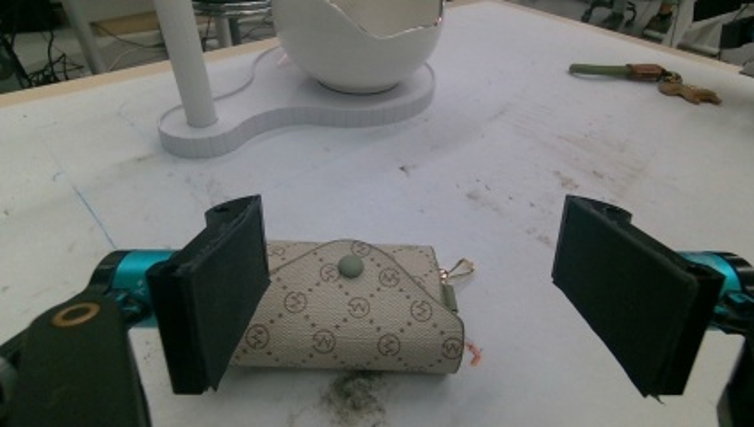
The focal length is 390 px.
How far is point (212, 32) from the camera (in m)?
1.843
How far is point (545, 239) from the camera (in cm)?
23.0
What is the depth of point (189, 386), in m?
0.071
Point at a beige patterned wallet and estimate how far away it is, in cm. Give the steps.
Pixel: (356, 310)
Endpoints: (347, 369), (352, 241)
Size in the image = √((352 − 347)² + (369 − 241)²) = 128 px
True size ≈ 5.2 cm
Depth = focal length × true size / size in the image = 390 × 5.2 / 128 = 15.8 cm
